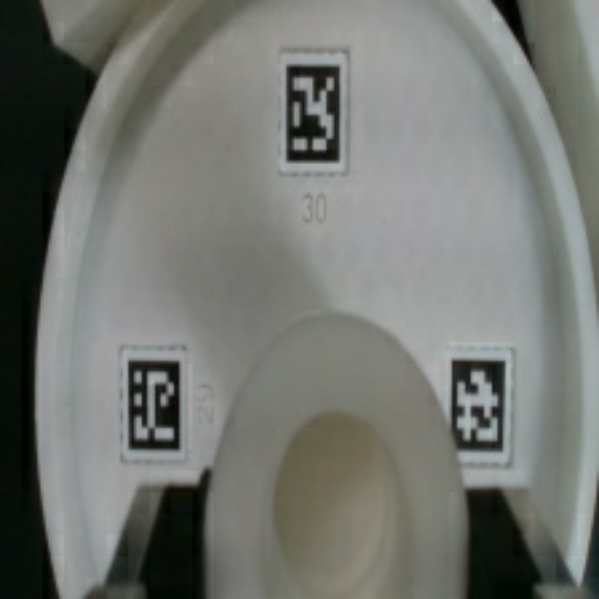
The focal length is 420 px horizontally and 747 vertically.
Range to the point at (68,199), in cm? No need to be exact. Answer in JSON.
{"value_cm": 15}
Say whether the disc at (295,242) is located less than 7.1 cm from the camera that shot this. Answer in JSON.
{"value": false}
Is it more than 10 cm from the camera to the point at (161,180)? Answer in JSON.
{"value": true}
